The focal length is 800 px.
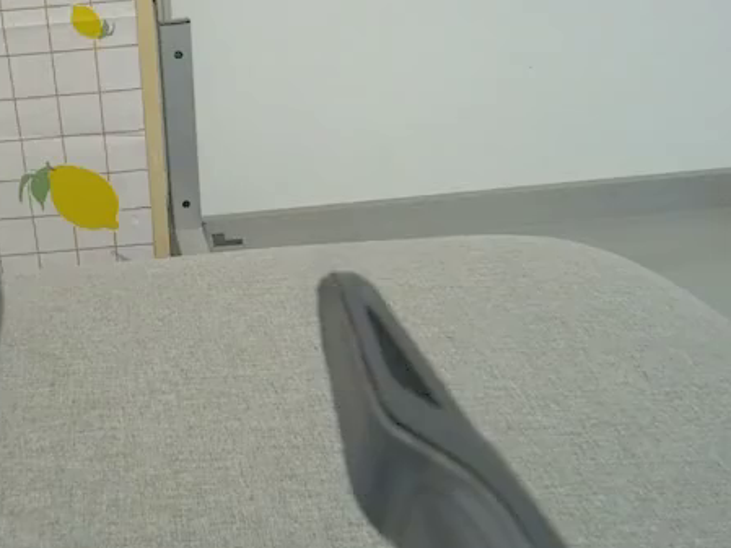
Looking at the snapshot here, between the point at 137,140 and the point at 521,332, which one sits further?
the point at 137,140

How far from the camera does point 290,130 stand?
3.724ft

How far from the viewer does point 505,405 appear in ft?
1.250

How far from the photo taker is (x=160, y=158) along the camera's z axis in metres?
0.921

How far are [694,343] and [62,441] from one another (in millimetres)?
315

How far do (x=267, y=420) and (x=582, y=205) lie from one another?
1.123 metres

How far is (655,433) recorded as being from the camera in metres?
0.382

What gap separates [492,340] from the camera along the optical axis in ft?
1.401

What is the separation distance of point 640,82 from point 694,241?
0.946 ft

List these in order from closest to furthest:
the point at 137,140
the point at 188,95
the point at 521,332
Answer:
the point at 521,332, the point at 137,140, the point at 188,95

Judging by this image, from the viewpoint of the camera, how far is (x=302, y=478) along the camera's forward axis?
318 mm

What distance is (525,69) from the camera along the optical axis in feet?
3.894

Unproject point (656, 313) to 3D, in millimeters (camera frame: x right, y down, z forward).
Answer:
(147, 19, 480)

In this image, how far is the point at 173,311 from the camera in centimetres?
41.3

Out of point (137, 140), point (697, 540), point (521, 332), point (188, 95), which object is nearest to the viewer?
point (697, 540)

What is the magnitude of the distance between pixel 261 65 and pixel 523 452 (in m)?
0.826

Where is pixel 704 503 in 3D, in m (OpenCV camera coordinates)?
(0.122, 0.085, 0.350)

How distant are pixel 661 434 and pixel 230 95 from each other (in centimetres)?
82.1

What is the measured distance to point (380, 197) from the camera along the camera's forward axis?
4.022 ft

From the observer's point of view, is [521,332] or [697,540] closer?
[697,540]

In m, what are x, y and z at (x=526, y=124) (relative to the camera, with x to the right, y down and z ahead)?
(0.220, -0.214, 1.232)

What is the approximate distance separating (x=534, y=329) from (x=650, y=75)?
2.983 ft
